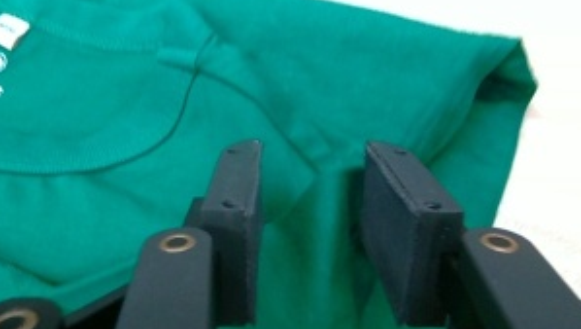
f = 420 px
By my estimate, the spot at pixel [154, 250] is 2.5 inches from the camera.
By my estimate, the spot at pixel [430, 59] is 4.8 inches from the camera.
Between the spot at pixel [206, 45] and the spot at pixel [354, 291], the object deeper in the scene is the spot at pixel [206, 45].
The z-distance from the camera to the spot at pixel [306, 257] is 3.9 inches.
